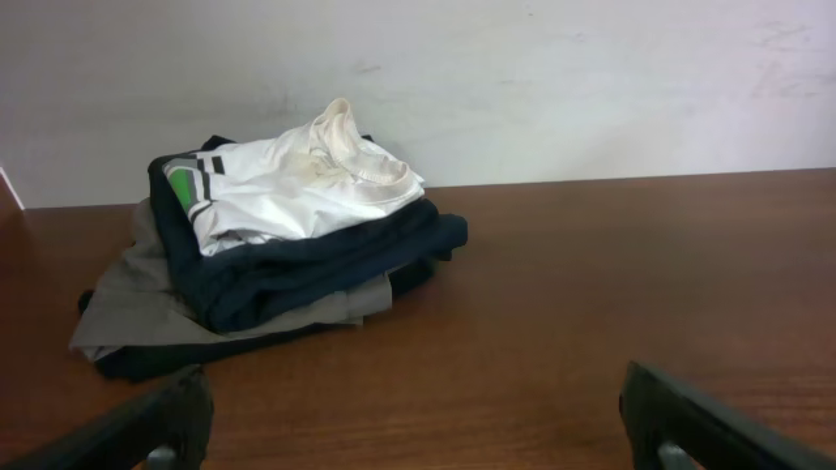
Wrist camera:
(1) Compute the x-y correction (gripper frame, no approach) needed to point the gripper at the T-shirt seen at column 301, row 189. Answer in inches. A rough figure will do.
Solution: left: 4 inches, down: 3 inches
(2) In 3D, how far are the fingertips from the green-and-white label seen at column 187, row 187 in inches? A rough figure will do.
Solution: 15 inches
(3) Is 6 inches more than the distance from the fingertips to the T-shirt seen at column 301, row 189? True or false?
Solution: false
